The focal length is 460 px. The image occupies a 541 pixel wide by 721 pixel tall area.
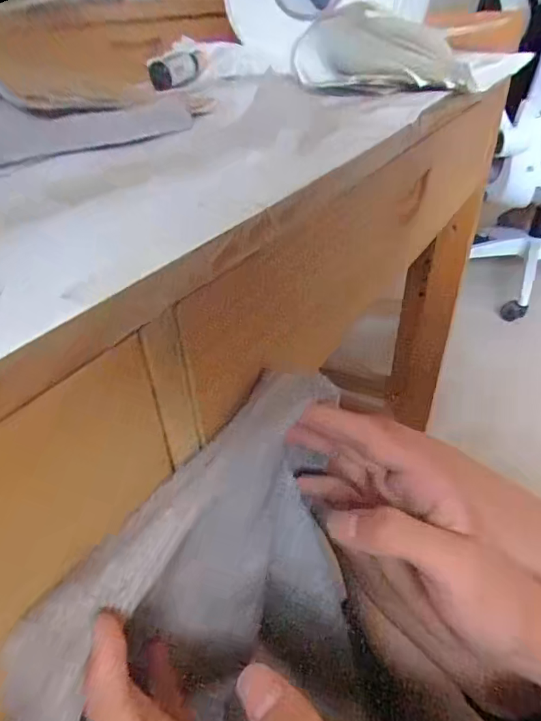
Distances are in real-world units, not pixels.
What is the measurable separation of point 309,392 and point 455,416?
1.810m

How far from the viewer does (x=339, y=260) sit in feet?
1.841

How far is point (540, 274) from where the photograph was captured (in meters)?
1.505

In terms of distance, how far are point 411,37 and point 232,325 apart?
326mm

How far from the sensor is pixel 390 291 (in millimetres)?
621

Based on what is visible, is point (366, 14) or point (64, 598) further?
point (366, 14)

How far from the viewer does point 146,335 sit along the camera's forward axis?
163mm

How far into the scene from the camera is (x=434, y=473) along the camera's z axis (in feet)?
0.725

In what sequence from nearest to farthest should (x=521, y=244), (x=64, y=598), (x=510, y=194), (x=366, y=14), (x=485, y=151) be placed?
(x=64, y=598)
(x=366, y=14)
(x=485, y=151)
(x=510, y=194)
(x=521, y=244)

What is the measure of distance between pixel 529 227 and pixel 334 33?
4.759ft

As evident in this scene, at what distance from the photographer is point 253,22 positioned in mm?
590

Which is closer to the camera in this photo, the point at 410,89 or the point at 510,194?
the point at 410,89

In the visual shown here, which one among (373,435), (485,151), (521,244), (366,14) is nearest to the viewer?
(373,435)

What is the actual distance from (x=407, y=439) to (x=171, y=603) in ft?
0.483

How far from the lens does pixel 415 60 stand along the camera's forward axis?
0.397m

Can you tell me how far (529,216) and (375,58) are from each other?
1381 millimetres

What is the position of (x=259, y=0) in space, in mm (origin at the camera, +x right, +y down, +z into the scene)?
(-13, -425, 548)

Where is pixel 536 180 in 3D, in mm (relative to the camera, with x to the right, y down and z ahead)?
(647, -437, 1128)

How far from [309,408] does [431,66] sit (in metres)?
0.367

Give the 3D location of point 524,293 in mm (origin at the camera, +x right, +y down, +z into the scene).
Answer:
(856, -225, 1563)

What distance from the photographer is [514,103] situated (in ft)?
3.285

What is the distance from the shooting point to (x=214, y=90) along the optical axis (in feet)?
1.666
